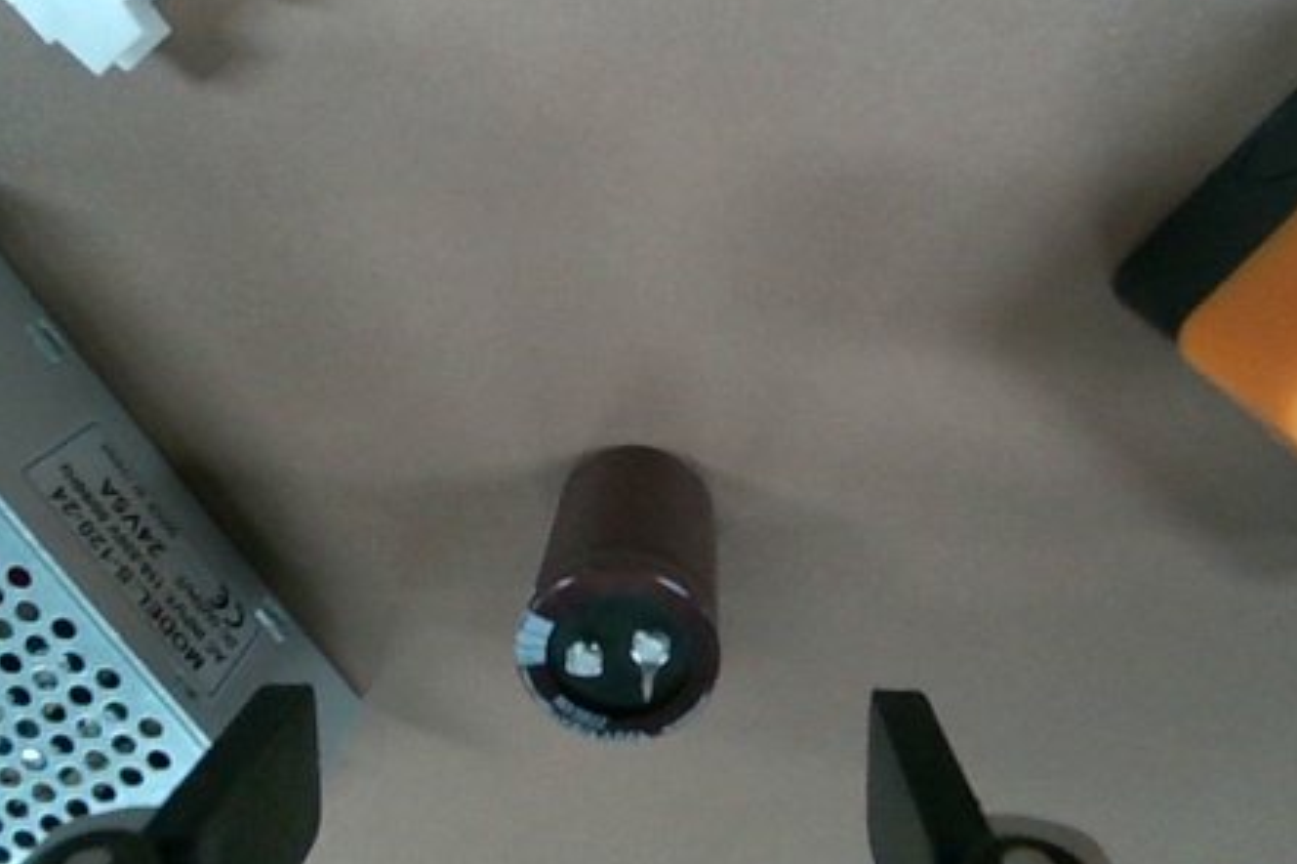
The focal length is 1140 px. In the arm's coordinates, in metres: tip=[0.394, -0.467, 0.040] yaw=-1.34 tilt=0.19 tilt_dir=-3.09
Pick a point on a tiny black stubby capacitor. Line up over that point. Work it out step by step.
Tiny black stubby capacitor: pixel (616, 637)
Where the gripper would land: (592, 757)
Gap right in the picture: about 0.005 m
Gap up in the picture: about 0.020 m
Picture right, in the arm's axes = (cos(yaw), sin(yaw)) = (cos(-1.34), sin(-1.34)) = (0.229, -0.973)
Picture up, in the arm's axes = (-sin(yaw), cos(yaw)) = (0.973, 0.229)
Move = gap right * picture right + gap up * picture up = 0.005 * (0.229, -0.973) + 0.020 * (0.973, 0.229) = (0.021, 0.000) m
Target = tip + move = (0.394, -0.467) + (0.021, 0.000) = (0.415, -0.467) m
Length of the move = sqrt(0.021^2 + 0.000^2) = 0.021 m
Lined up to begin with (within 0.02 m)? 0.021 >= 0.02, so no
